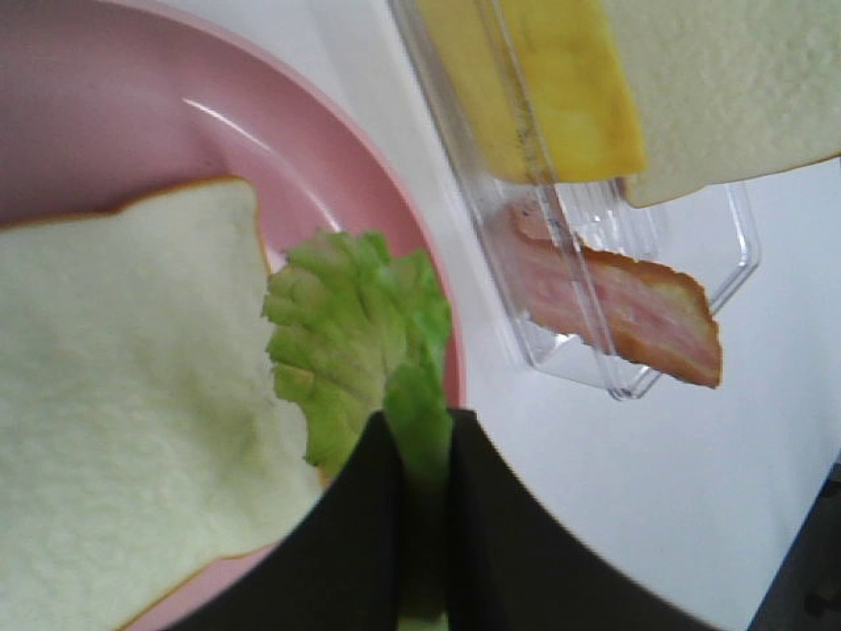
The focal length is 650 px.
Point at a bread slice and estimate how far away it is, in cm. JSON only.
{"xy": [153, 463], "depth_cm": 16.3}
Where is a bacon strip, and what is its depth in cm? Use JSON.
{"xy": [664, 329], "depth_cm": 22.0}
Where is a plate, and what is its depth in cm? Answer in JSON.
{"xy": [129, 99], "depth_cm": 17.7}
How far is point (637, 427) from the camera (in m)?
0.350
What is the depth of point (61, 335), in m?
0.148
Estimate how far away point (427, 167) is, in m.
0.259
